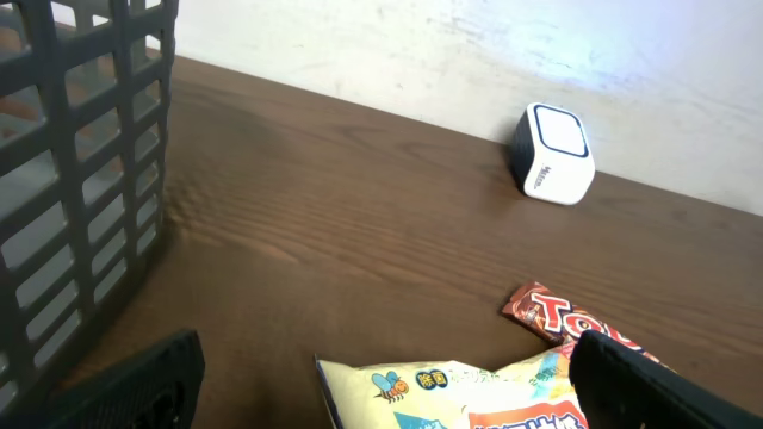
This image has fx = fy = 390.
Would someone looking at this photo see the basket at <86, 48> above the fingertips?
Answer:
Yes.
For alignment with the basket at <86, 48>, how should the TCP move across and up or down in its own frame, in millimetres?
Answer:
Left: 97 mm / up: 66 mm.
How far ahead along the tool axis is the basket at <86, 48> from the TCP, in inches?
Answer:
2.6 in.
